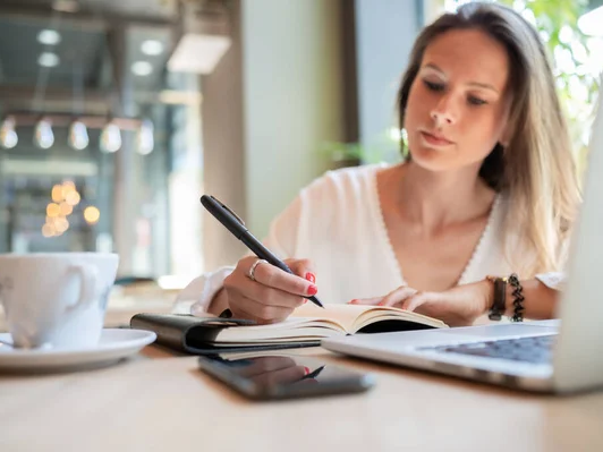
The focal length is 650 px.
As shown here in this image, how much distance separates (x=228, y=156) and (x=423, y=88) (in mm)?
2649

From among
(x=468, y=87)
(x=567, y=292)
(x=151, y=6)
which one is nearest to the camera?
(x=567, y=292)

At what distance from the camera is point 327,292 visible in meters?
1.62

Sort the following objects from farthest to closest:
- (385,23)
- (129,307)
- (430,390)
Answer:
1. (385,23)
2. (129,307)
3. (430,390)

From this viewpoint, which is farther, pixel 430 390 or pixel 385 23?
pixel 385 23

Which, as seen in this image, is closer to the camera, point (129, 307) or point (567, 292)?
point (567, 292)

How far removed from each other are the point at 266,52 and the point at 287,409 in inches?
134

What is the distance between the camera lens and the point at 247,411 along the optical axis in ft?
1.33

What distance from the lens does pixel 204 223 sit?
5.10 metres

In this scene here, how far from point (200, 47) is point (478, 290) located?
10.7 ft

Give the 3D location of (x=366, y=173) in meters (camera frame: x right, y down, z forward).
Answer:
(0.18, -0.14, 1.78)

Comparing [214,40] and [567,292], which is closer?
[567,292]

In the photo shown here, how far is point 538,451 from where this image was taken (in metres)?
0.31

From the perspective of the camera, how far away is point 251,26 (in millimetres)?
3626

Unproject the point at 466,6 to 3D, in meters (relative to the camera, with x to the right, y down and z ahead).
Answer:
(0.41, -0.54, 1.61)

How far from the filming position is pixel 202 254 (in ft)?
17.2

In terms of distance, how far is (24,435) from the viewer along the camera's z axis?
369 millimetres

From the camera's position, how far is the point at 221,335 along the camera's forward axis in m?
0.70

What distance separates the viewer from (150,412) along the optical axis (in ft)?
1.36

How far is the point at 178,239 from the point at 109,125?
1956mm

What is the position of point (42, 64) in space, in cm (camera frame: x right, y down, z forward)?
(-265, -166, 669)

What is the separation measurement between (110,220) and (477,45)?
18.7ft

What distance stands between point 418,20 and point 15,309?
3210mm
